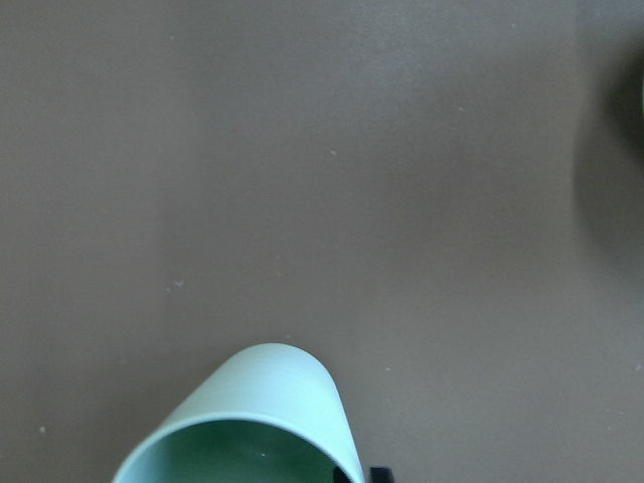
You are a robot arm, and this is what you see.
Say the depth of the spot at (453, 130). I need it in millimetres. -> 205 mm.
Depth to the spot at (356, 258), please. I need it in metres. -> 0.209 m.
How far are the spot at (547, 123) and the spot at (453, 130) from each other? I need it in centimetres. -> 4.1 cm.
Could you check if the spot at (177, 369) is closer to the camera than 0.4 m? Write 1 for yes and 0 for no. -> 1
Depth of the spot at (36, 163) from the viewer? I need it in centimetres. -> 21.2 cm.
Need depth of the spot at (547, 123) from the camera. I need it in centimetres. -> 20.4 cm.
